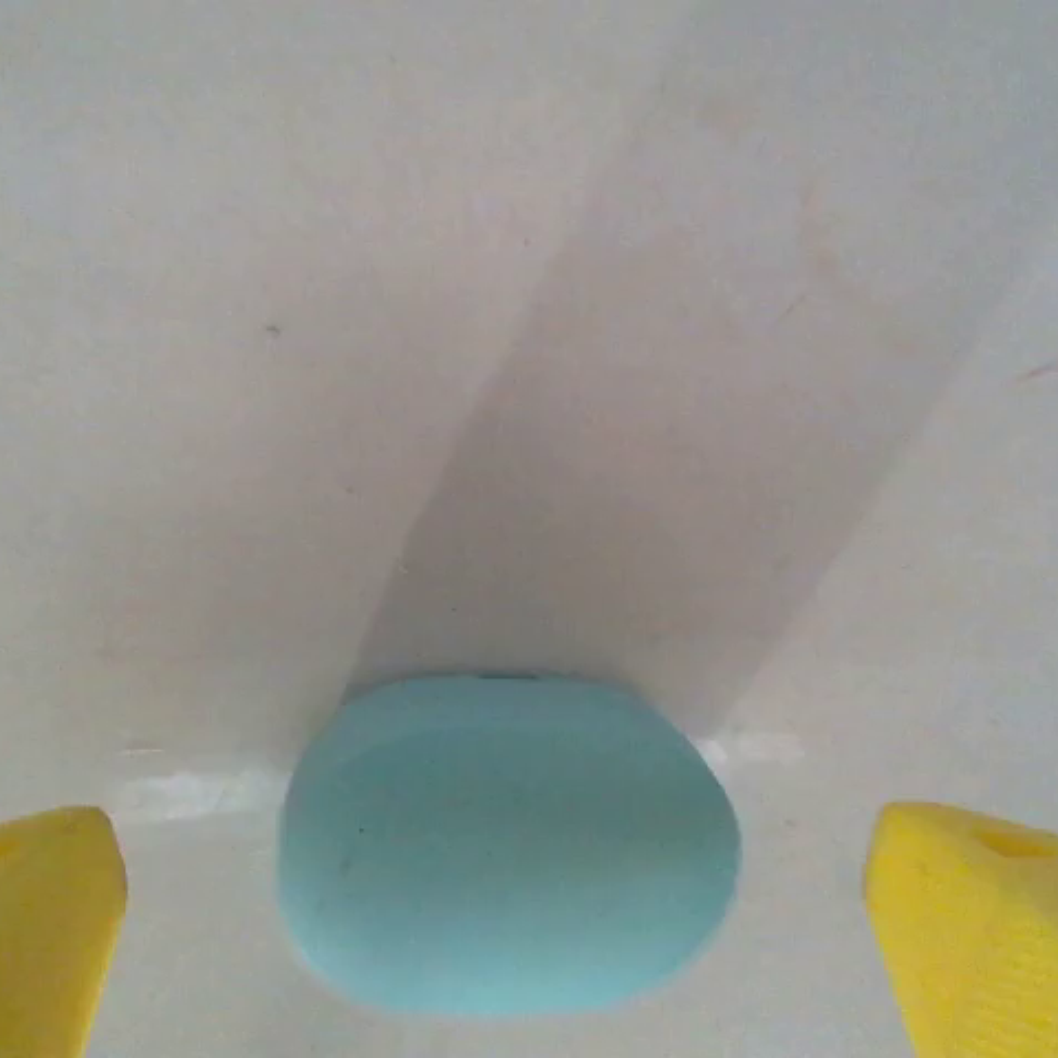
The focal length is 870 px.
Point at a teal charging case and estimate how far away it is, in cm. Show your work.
Pixel: (510, 849)
Edges: (276, 844), (739, 844)
Size in the image = 739 − 276 = 463 px
Physical size ≈ 5.9 cm
Distance = focal length × physical size ÷ size in the image = 870 × 5.9 ÷ 463 = 11.1 cm
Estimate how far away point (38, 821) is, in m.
0.084
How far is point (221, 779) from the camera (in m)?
0.125
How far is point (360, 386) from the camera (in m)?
0.117
